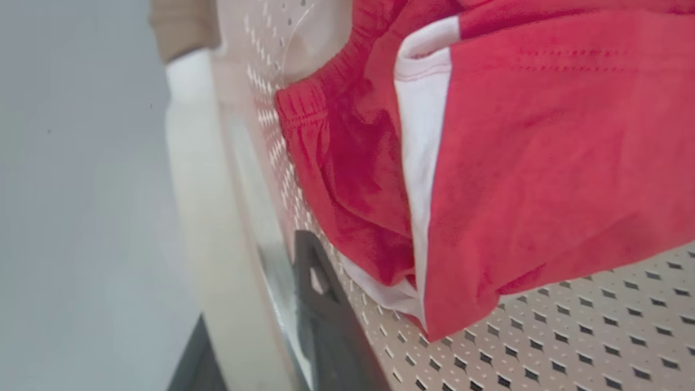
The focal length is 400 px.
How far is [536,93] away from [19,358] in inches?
20.47

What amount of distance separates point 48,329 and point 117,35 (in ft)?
1.024

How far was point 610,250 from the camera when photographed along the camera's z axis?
14.6cm

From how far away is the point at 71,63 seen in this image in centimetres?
34.0

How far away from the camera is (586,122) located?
129mm

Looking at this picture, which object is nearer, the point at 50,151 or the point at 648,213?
the point at 648,213

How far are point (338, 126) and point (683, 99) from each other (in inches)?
4.13

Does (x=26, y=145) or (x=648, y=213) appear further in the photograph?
(x=26, y=145)

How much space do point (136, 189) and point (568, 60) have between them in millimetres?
365

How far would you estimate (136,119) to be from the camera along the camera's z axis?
1.170ft

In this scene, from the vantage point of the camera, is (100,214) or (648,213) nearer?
(648,213)

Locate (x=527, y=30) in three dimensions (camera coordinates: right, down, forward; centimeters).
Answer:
(5.2, -4.8, 12.2)

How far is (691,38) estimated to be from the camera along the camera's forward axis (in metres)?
0.130

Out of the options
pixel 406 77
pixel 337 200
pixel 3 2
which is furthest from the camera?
pixel 3 2

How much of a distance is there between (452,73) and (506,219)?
4.9cm

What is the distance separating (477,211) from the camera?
0.134 m

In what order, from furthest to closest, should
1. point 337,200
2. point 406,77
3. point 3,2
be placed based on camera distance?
1. point 3,2
2. point 337,200
3. point 406,77

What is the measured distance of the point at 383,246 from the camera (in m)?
0.158

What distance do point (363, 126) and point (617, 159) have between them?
7.8cm

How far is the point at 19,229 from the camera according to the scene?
359mm

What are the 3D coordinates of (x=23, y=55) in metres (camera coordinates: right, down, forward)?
(-0.308, -0.134, 0.331)

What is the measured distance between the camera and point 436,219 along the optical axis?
136 millimetres

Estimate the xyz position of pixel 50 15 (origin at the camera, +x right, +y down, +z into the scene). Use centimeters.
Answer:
(-27.8, -17.1, 33.0)
